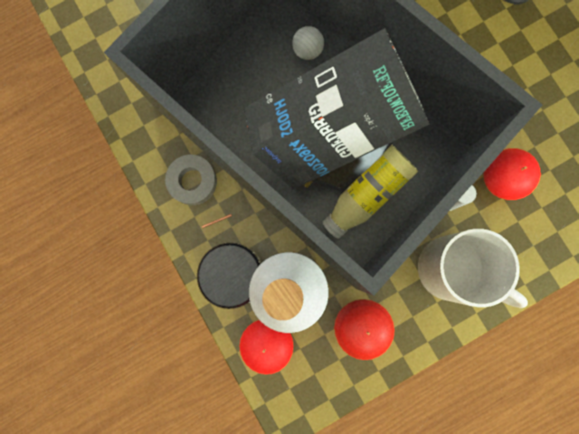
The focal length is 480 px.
Q1. distance camera the bottle seen at (289, 293)
[centimetres]
A1. Around 34.8 centimetres.

Q2. how far away is the mug seen at (471, 268) from the camera in this shot
[centimetres]
A2. 63.8 centimetres or so.

Q3. How distant is the mug seen at (471, 268) from the bottle seen at (289, 293), in centimetres?
A3. 37.7 centimetres or so.

